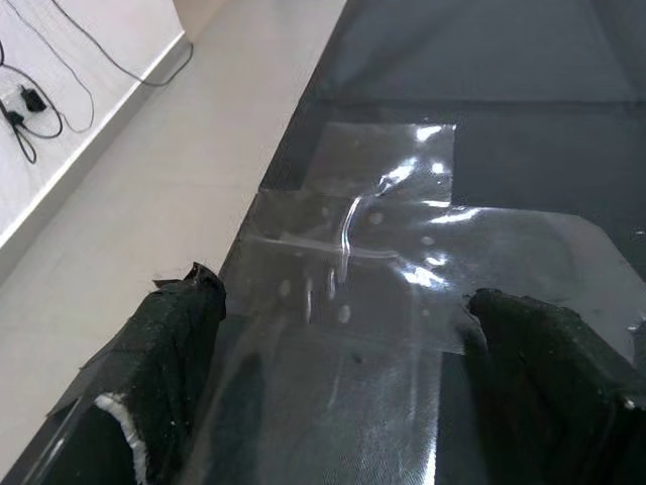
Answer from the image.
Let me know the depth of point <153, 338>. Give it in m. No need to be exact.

0.07

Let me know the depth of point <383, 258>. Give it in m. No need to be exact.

0.17

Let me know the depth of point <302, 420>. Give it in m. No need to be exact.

0.13

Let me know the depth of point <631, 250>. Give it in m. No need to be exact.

0.16

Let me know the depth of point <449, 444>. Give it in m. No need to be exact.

0.12

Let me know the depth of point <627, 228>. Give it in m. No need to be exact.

0.16

